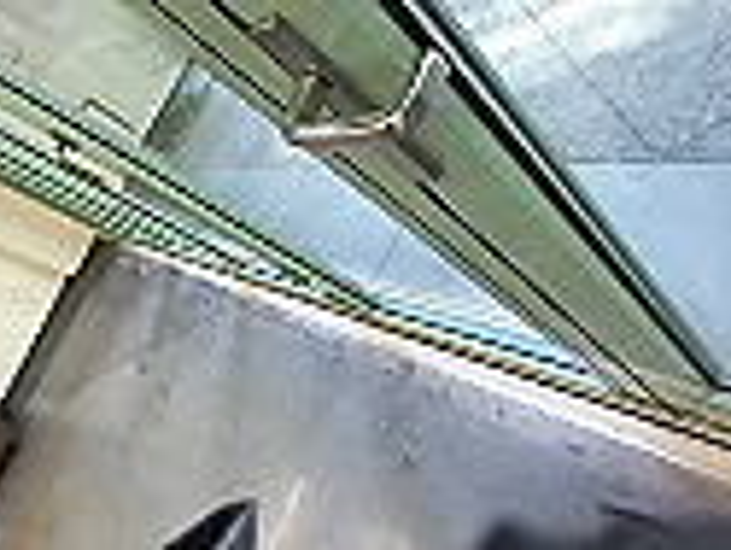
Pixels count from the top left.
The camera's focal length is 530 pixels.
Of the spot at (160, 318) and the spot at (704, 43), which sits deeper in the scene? The spot at (160, 318).
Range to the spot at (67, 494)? ~2.82 m.
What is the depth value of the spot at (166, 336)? ~2.85 m.
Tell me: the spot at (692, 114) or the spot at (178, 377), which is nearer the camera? The spot at (692, 114).
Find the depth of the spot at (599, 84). ~1.58 m.
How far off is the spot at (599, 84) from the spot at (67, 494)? ~3.15 m.
